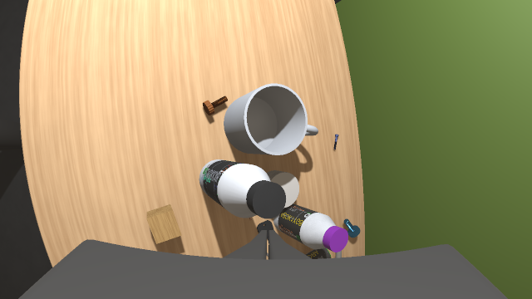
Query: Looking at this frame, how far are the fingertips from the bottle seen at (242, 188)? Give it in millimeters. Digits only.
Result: 73
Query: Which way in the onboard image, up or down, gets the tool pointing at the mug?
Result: up
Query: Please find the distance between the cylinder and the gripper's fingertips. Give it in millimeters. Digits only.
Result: 203
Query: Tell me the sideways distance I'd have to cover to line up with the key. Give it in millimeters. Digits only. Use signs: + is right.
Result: -3
